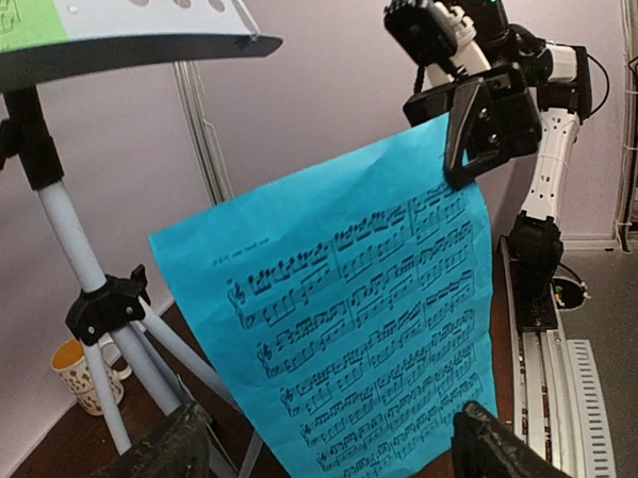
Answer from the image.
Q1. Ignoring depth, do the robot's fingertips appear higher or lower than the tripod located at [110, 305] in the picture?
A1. lower

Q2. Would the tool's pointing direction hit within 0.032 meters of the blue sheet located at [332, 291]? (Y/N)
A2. Y

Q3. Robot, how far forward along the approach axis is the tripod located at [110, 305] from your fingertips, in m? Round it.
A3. ~0.11 meters

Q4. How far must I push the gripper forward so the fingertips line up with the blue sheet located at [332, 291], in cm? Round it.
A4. ~10 centimeters

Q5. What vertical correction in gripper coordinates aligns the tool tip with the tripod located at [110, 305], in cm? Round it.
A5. 4 centimeters down

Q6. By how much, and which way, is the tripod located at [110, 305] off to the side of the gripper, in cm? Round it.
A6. 15 centimeters left

